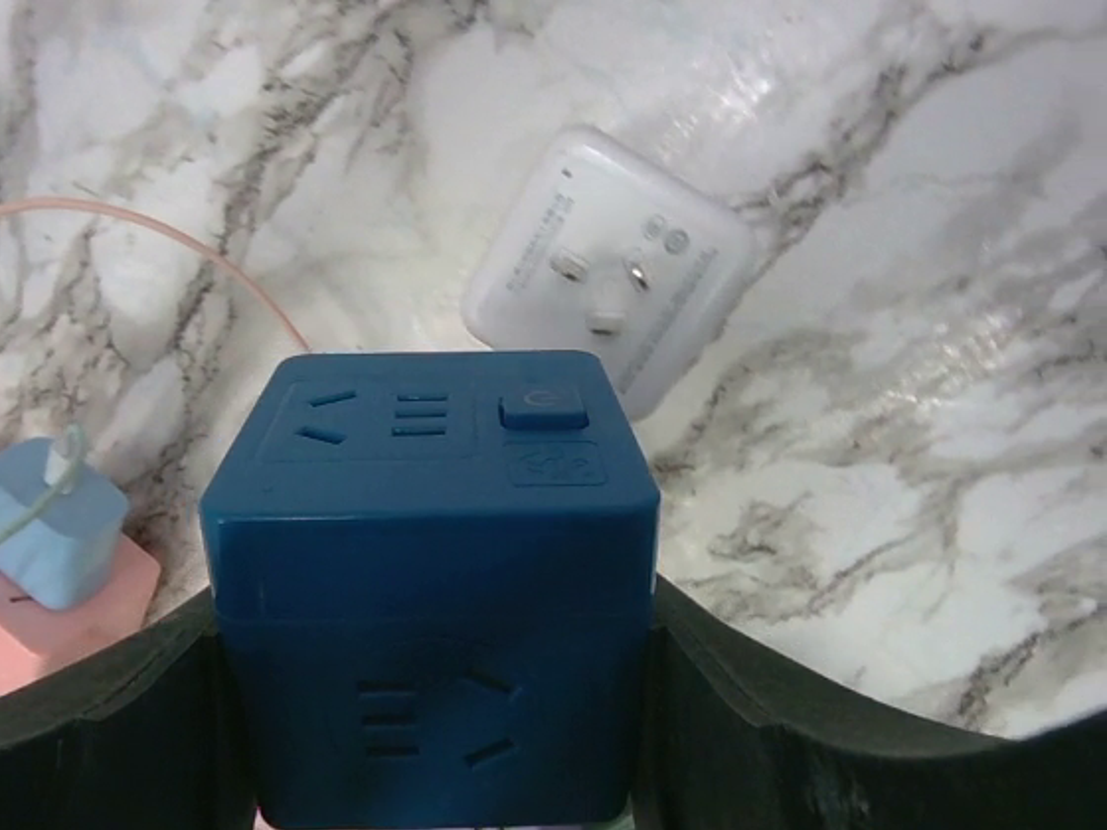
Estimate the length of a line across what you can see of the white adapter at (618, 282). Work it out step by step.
True size ≈ 5.7 cm
Opposite edges: (508, 217), (713, 338)
Size in pixels = √((713 − 508)² + (338 − 217)²) = 238 px
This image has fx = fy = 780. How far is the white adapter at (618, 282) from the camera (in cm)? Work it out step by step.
Distance = focal length × true size / size in pixels = 780 × 5.7 / 238 = 18.7 cm
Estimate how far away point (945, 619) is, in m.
0.243
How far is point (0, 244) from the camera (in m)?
0.299
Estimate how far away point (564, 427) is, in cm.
11.3
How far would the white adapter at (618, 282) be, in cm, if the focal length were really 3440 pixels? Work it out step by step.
Distance = focal length × true size / size in pixels = 3440 × 5.7 / 238 = 82.4 cm
